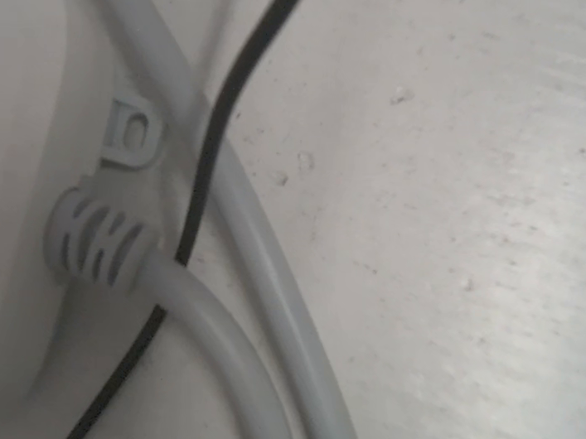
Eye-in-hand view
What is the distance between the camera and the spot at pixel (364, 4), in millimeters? 99 millimeters, roughly.
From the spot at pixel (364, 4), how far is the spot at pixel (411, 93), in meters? Around 0.017 meters, point to point.
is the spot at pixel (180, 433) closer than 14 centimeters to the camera Yes.
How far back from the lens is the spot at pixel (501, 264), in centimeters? The spot at pixel (501, 264) sits about 10.1 centimeters away.
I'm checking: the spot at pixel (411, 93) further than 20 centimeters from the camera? No.
